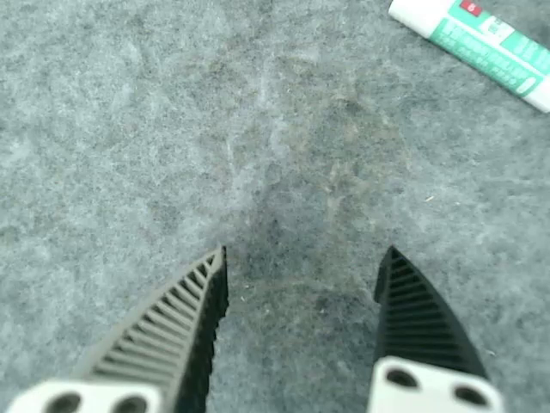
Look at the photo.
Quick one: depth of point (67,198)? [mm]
About 149 mm from the camera.
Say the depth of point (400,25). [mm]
Point (400,25) sits about 155 mm away.
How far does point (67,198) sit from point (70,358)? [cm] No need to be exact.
Around 6 cm, point to point.
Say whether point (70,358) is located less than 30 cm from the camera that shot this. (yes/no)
yes
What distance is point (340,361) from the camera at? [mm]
Its depth is about 134 mm.
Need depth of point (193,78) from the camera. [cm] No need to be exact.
It's roughly 16 cm from the lens.
